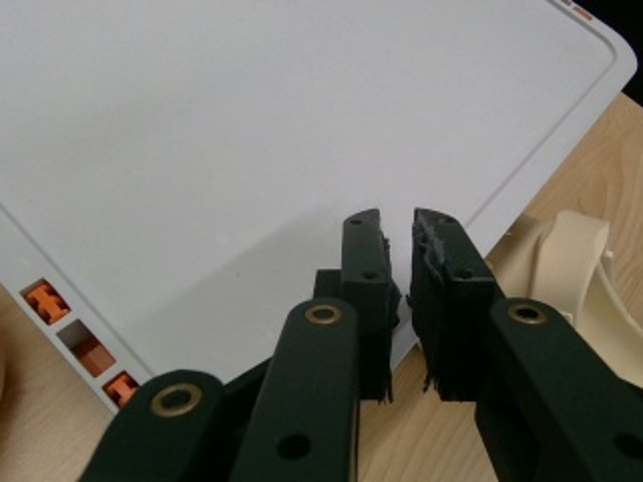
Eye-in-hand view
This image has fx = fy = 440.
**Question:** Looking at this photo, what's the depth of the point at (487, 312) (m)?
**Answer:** The point at (487, 312) sits about 0.074 m away.

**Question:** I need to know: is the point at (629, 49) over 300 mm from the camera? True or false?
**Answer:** False

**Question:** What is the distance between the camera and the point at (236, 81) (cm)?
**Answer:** 12.8 cm.

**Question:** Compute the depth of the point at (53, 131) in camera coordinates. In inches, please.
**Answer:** Approximately 4.5 in.

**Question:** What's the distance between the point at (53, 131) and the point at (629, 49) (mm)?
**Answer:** approx 226 mm

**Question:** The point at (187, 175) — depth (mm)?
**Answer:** It's 104 mm away.

